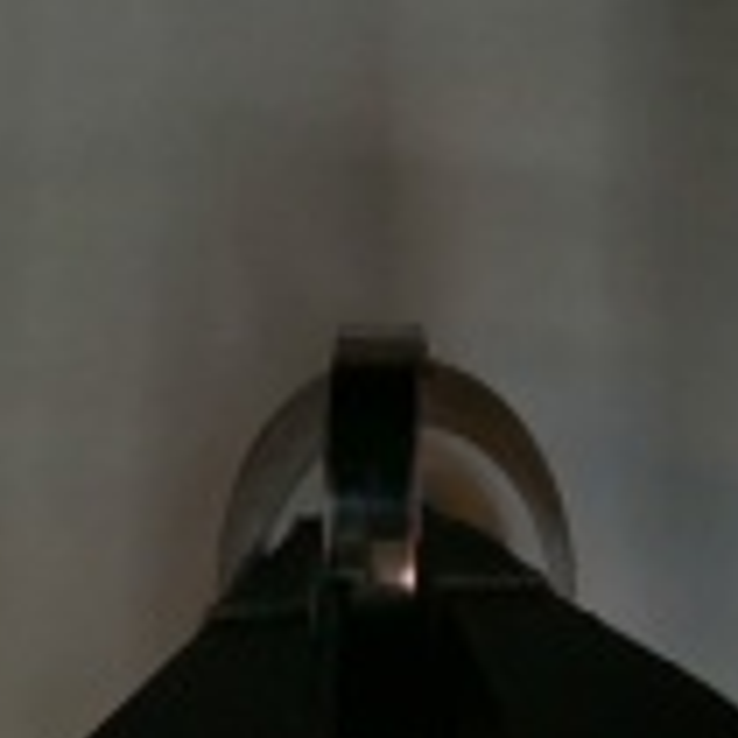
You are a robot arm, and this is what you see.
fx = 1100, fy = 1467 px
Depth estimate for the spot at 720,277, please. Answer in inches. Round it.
9 in.

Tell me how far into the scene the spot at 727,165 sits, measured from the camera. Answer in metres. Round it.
0.24 m.

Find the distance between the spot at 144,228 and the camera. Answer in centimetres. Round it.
23 cm.

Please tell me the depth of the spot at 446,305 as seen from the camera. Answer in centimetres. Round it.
23 cm.

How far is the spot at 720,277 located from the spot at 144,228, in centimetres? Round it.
12 cm.

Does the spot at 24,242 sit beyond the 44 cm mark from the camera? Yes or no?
No.

